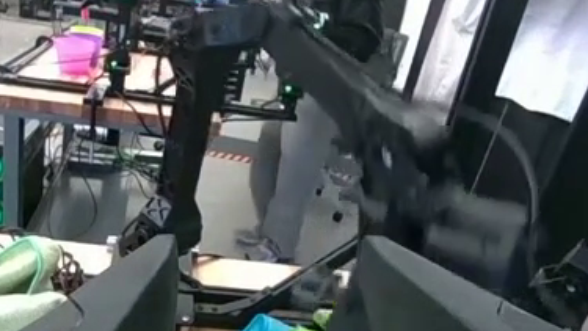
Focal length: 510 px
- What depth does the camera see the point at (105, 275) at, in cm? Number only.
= 8
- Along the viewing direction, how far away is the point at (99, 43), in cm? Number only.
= 202
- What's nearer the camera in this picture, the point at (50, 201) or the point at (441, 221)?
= point at (441, 221)
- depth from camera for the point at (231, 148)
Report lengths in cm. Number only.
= 383
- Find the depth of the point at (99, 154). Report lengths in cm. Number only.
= 262
